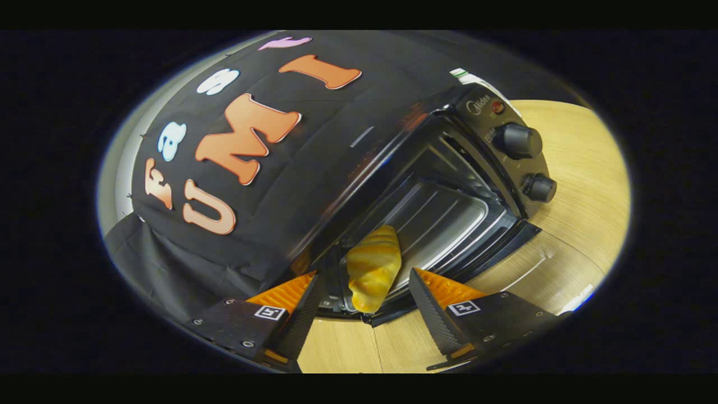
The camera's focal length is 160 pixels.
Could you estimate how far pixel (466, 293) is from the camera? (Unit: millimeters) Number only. 80
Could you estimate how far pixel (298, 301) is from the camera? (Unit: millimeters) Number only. 94
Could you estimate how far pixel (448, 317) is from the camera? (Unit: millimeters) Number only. 61
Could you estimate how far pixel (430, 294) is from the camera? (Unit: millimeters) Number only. 91
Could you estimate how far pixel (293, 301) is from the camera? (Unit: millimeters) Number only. 92
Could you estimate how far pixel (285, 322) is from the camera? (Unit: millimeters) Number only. 68
